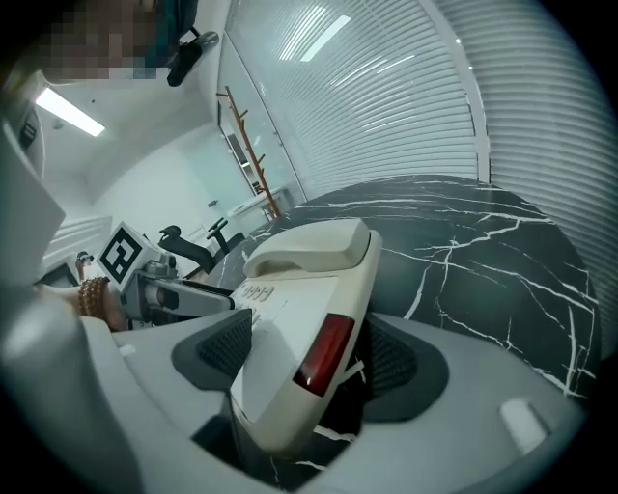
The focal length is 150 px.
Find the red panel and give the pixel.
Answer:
[323, 353]

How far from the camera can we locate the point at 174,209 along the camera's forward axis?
230.9 centimetres

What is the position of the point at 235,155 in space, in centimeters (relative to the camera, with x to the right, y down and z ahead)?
(-155.3, -188.6, 265.5)

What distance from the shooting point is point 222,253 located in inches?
61.59

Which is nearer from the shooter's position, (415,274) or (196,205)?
(415,274)

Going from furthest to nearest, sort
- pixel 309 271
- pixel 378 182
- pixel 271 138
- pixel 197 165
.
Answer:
pixel 197 165, pixel 271 138, pixel 378 182, pixel 309 271

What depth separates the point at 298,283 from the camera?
101 mm

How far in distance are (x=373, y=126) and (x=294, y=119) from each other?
1.768 ft

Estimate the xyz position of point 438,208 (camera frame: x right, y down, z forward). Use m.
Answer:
(0.262, -0.070, 0.229)

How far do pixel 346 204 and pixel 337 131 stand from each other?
46.1 centimetres

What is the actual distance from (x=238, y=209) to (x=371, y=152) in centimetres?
124.1

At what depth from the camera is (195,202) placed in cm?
249.9

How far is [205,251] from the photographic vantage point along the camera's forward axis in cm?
152.3

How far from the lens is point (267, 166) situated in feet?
4.730

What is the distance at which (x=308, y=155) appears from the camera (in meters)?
0.877

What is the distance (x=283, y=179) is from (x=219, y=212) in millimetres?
2196

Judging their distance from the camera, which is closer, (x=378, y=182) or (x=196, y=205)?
(x=378, y=182)

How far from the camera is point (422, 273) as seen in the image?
148 millimetres
